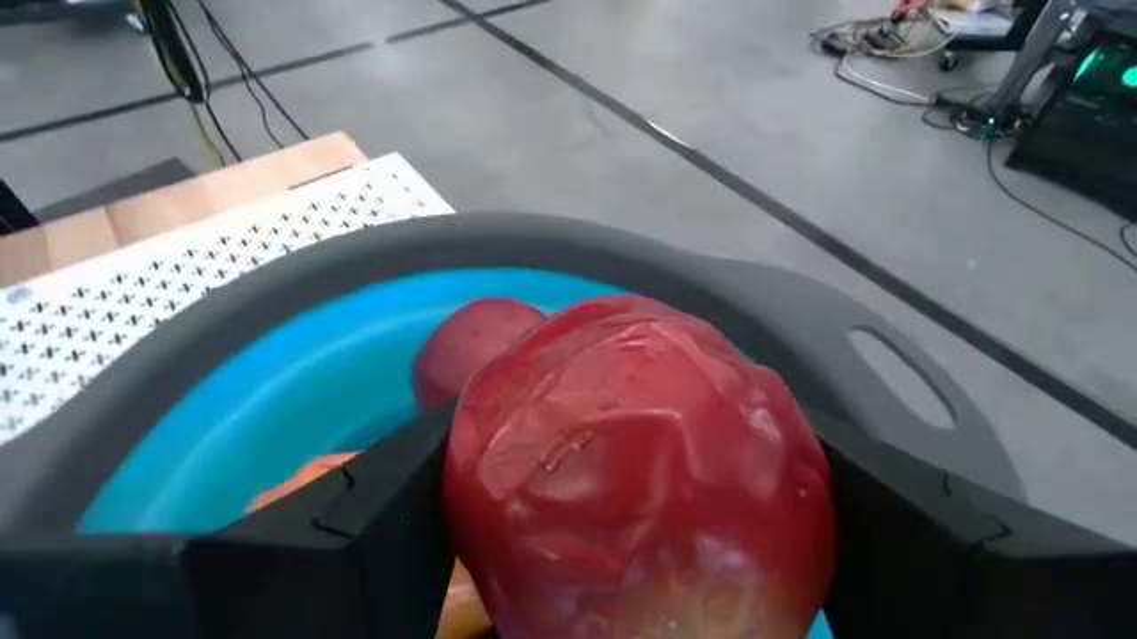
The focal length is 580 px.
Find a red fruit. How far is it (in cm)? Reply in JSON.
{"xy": [636, 497], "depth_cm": 7.0}
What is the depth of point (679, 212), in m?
1.91
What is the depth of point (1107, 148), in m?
1.92
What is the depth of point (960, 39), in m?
2.60
